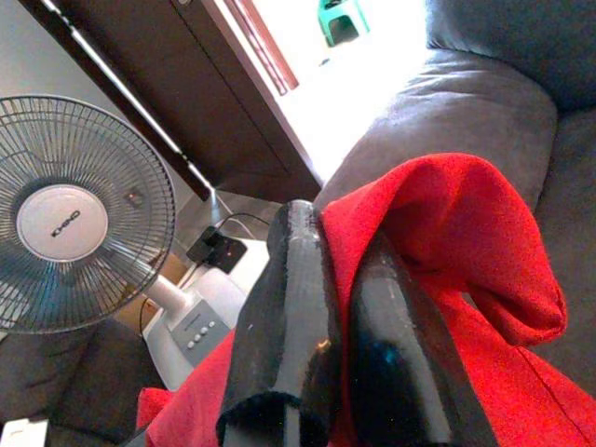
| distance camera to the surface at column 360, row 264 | 0.066 m. |
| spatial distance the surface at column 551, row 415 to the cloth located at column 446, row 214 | 0.049 m. |
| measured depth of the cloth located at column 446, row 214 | 0.080 m. |
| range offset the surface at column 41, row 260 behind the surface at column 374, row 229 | 0.419 m. |
